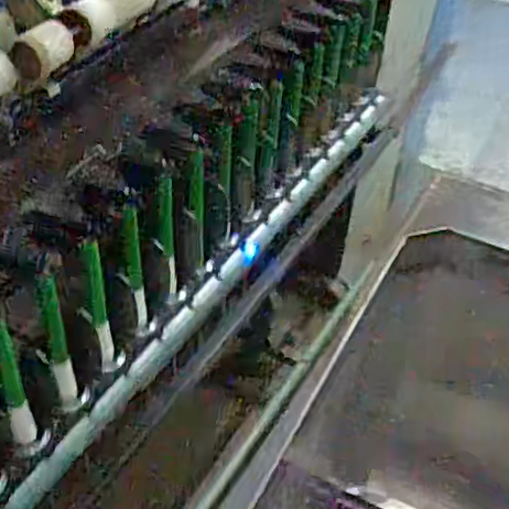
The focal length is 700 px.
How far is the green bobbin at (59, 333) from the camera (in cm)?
78.9
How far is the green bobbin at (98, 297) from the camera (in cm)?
83.1
